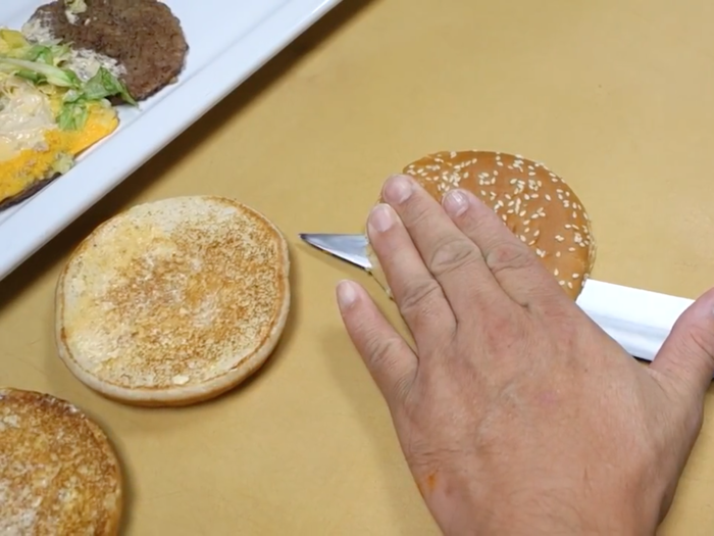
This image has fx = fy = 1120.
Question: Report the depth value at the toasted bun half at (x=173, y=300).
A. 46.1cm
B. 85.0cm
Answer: A.

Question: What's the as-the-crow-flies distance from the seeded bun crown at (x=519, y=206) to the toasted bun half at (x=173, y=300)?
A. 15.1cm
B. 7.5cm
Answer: A.

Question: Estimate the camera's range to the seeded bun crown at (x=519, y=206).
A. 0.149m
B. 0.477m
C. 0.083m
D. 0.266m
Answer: B.

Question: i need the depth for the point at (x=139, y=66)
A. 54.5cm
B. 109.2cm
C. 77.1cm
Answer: A.

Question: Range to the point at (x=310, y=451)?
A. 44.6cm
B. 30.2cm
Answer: A.

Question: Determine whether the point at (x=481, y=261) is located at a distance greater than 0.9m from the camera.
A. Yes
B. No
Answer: B.

